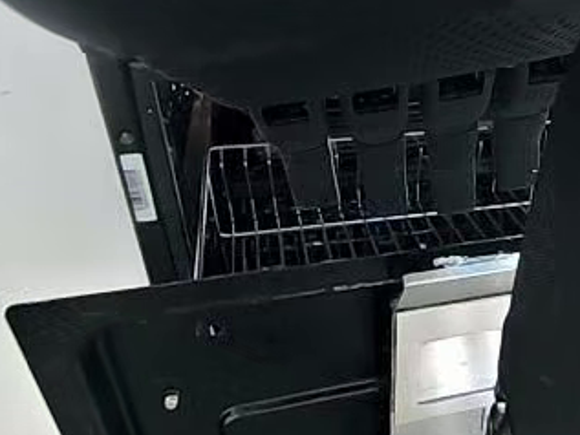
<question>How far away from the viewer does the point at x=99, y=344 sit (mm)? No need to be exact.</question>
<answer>298 mm</answer>
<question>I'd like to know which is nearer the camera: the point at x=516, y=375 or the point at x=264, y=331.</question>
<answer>the point at x=516, y=375</answer>
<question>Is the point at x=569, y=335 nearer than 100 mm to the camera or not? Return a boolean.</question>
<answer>true</answer>
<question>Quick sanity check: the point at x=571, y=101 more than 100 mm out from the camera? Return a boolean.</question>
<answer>false</answer>
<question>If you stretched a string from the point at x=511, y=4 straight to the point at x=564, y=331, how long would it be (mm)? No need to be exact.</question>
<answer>43 mm</answer>
